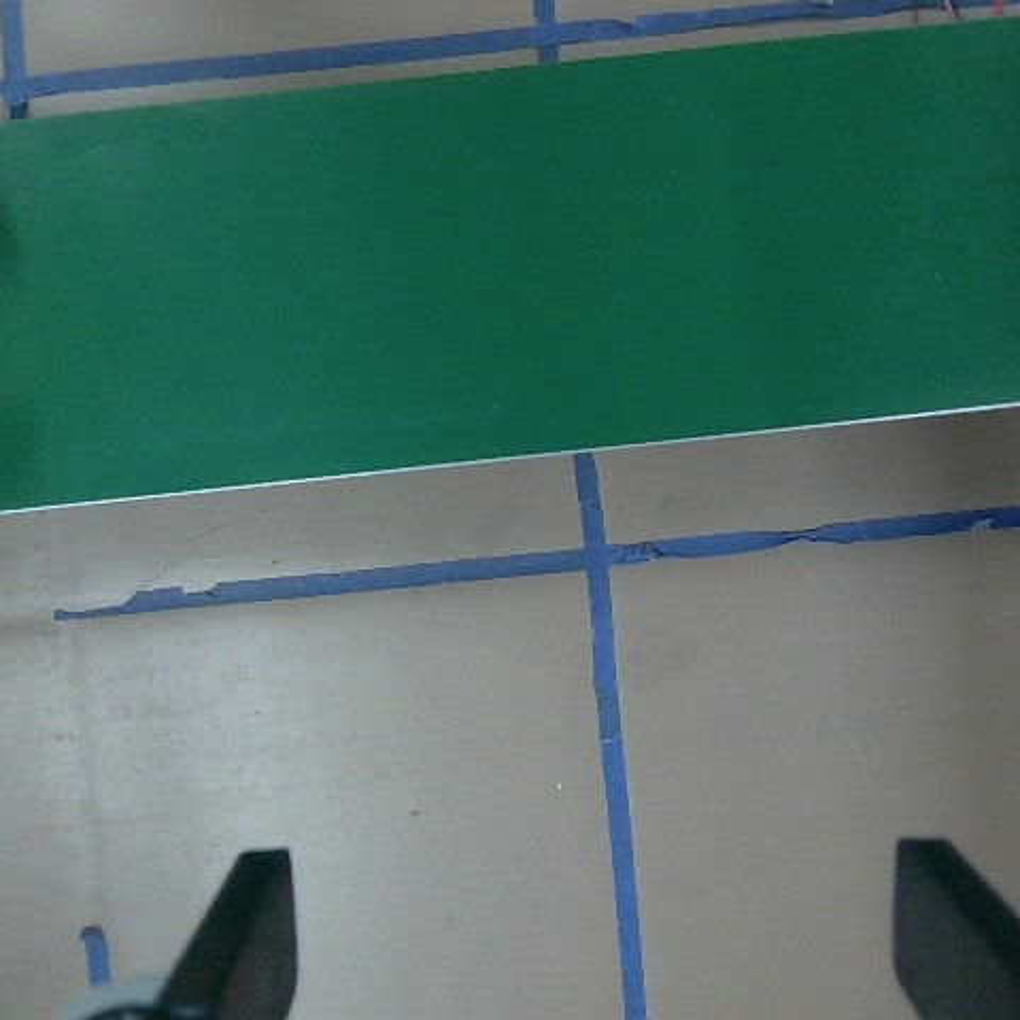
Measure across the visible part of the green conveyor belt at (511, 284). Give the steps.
Actual size ≈ 14.8 cm
Edges: (489, 72), (529, 452)
Size in pixels = sqrt((529 - 489)^2 + (452 - 72)^2) = 382 px
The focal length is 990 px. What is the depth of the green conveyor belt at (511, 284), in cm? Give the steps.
Depth = focal length * actual size / size in pixels = 990 * 14.8 / 382 = 38.4 cm
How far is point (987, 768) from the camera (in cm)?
45.9
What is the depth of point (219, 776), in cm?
45.7
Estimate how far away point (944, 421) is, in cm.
45.3
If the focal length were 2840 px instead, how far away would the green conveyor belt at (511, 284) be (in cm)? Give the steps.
Depth = focal length * actual size / size in pixels = 2840 * 14.8 / 382 = 110.0 cm
